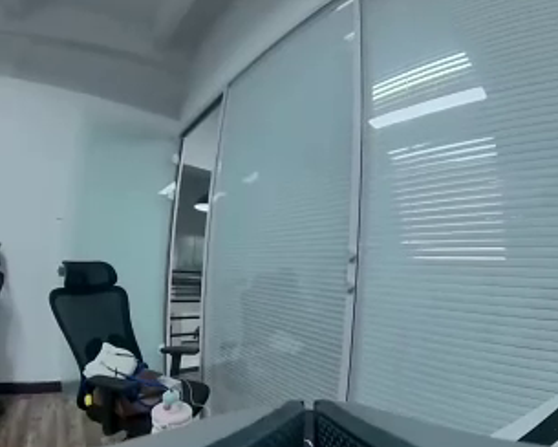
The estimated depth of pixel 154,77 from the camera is 2.61 m.
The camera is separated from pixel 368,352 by 0.75 m.
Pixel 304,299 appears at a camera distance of 1.00 m.
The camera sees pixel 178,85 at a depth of 2.75 m.
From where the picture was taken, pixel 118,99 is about 2.38 m away.
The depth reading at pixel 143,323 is 2.32 m.
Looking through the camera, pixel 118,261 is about 2.27 m away.
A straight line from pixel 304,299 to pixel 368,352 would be 0.32 m long.
